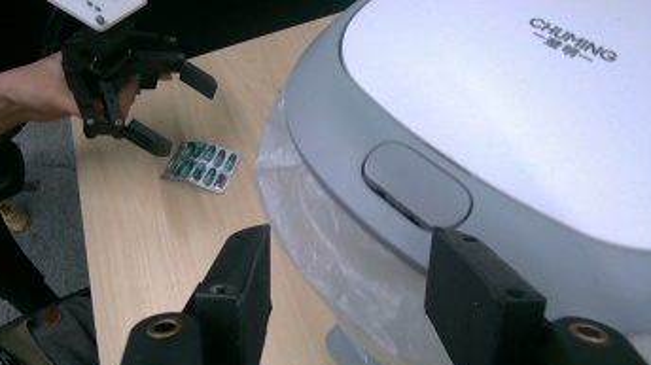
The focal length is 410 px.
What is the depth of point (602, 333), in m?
0.066
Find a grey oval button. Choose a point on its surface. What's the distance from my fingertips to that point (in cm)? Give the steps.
Where the fingertips would meet: at (342, 250), depth ~ 11.2 cm
Grey oval button: at (415, 184), depth ~ 14.4 cm
Ahead = object depth - fingertip depth = 14.4 - 11.2 = 3.2 cm
Right of the fingertips ~ 2.8 cm
Down from the fingertips ~ -2.1 cm
Straight-line distance = sqrt(ahead**2 + right**2 + down**2) = sqrt(3.2**2 + 2.8**2 + (-2.1)**2) = 4.7 cm
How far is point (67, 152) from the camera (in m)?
1.357
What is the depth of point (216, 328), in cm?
7.2
